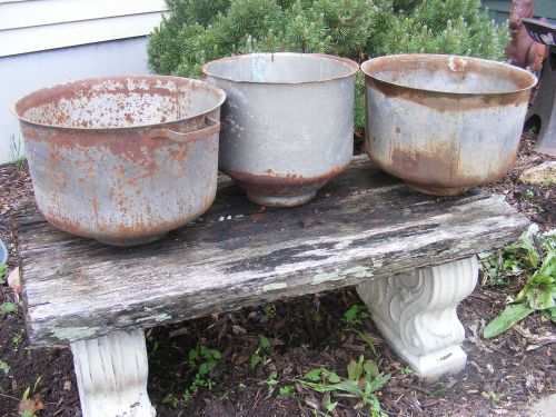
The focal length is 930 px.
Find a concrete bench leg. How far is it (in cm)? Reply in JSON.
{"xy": [424, 315], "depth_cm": 231.8}
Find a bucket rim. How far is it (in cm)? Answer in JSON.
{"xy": [118, 128], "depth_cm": 169.0}
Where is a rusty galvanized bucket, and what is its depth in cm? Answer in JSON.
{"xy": [122, 154], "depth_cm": 171.5}
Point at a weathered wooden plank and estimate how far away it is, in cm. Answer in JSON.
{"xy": [249, 256], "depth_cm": 191.3}
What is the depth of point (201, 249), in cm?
192.9
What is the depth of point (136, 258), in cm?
188.9
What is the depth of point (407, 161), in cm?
207.0
